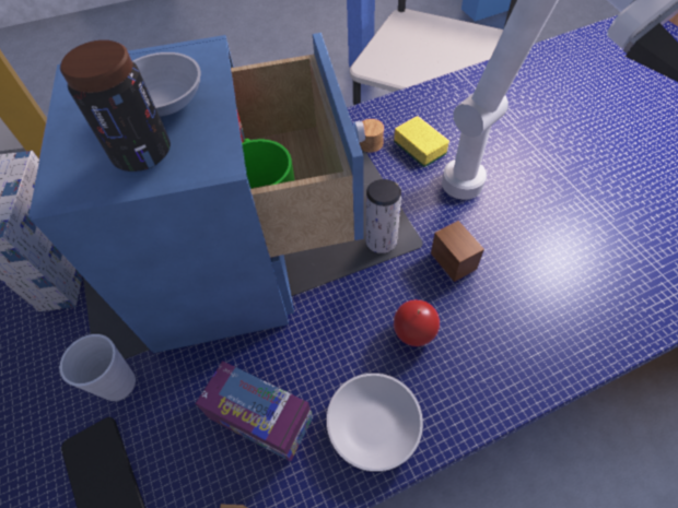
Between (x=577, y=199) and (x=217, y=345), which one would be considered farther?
(x=577, y=199)

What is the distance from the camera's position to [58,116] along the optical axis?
1.817ft

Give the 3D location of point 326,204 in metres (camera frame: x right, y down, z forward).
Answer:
(-0.015, -0.057, 0.567)

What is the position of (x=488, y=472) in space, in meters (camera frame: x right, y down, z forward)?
(0.400, 0.585, 1.314)

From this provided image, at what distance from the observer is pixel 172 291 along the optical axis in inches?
24.38

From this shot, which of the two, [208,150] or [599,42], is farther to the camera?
[599,42]

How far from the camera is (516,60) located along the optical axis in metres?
0.647

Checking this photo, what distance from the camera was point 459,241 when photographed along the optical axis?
76.5 cm

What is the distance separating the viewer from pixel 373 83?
154.5cm

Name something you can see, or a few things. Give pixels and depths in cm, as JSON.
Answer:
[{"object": "bowl", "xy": [374, 422], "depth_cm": 67.2}, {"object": "jar", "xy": [116, 104], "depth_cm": 42.7}, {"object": "block", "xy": [456, 250], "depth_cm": 75.6}, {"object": "box", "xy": [21, 239], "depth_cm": 67.1}]

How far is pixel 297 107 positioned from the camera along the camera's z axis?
2.362 ft

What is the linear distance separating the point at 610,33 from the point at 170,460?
744mm

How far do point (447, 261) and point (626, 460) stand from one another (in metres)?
0.966

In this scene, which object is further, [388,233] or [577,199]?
[577,199]

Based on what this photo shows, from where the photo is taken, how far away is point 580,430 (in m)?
1.363

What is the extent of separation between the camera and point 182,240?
0.543m

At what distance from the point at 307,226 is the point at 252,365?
25.9 cm

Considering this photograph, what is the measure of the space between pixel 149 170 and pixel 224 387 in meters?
0.299
